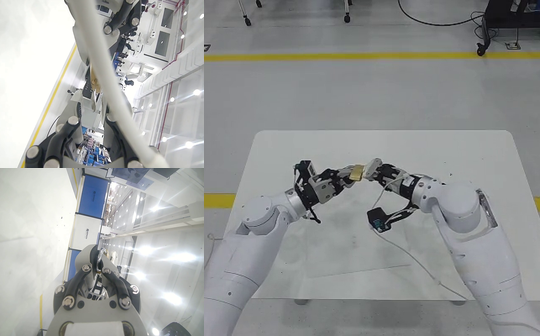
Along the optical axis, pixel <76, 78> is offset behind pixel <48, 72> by 2.5 metres.
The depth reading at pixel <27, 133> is 0.4 metres.
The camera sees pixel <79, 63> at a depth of 2.8 metres.
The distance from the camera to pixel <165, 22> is 7.2 metres.
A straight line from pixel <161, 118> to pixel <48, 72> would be 5.9 metres long.
